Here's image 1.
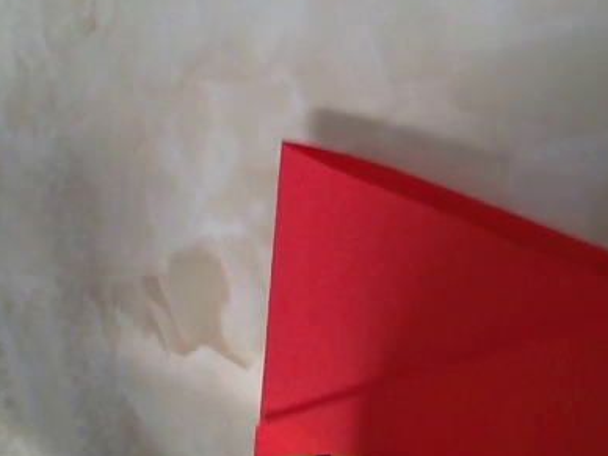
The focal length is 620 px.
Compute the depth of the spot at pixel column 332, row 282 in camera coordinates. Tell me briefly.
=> It's 8.3 cm away.
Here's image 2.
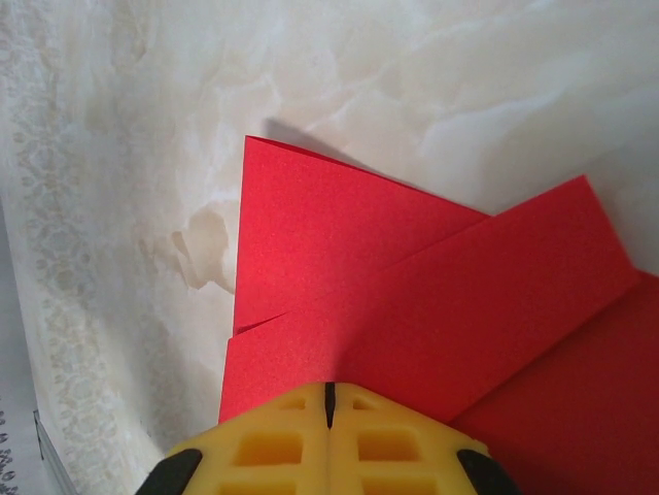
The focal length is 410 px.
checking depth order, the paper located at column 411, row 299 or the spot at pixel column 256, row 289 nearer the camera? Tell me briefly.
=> the paper located at column 411, row 299
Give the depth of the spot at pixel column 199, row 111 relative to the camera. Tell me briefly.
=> 12.2 cm.
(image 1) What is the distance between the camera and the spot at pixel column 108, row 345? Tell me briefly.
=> Its depth is about 18.5 cm.
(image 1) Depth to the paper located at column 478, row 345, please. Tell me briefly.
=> 6.9 cm from the camera.
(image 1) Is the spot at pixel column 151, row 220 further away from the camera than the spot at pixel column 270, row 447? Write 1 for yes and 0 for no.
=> 1
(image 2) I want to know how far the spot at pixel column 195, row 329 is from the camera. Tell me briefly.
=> It's 14.8 cm away.
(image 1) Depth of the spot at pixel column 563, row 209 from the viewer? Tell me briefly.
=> Looks like 7.5 cm.
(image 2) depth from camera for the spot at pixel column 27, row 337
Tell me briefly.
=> 51.8 cm or so.
